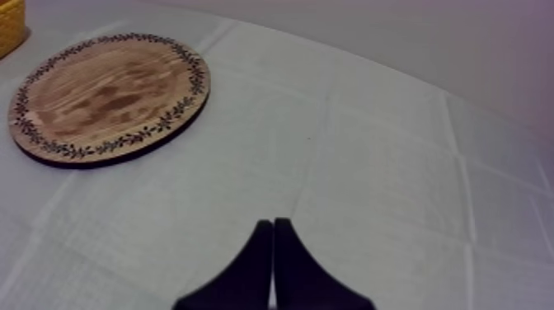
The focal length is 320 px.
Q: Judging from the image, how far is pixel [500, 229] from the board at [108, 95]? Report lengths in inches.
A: 22.0 inches
